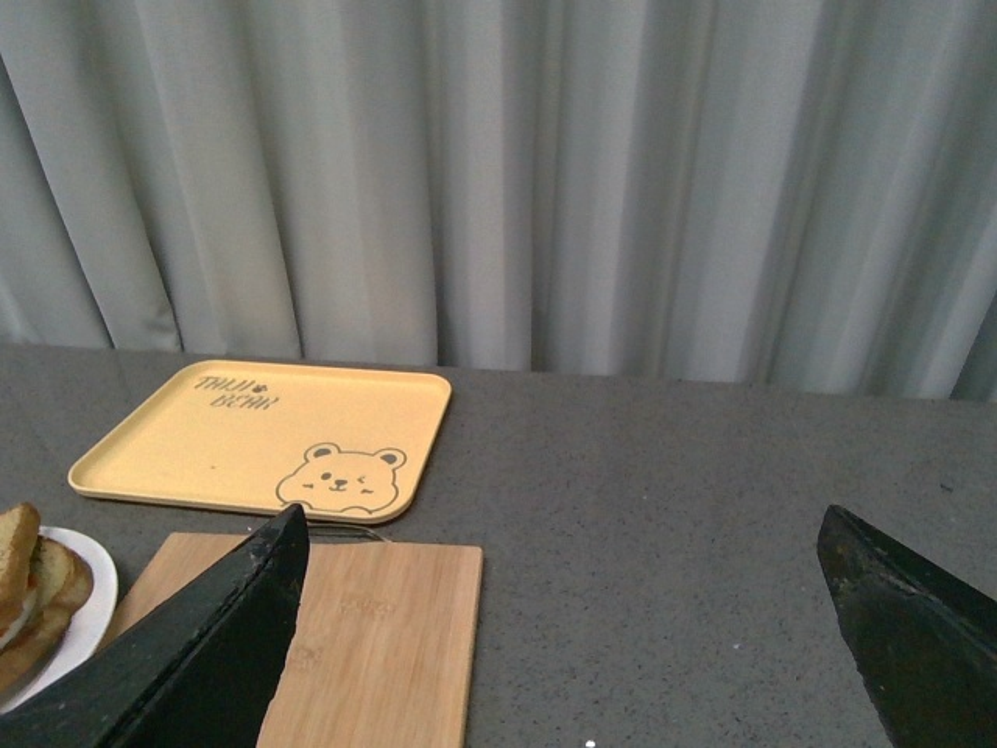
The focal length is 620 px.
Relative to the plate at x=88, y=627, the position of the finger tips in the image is higher.
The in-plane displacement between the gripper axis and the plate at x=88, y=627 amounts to 27.0cm left and 26.1cm down.
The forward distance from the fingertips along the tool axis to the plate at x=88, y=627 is 18.3cm.
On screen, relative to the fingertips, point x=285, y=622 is lower.
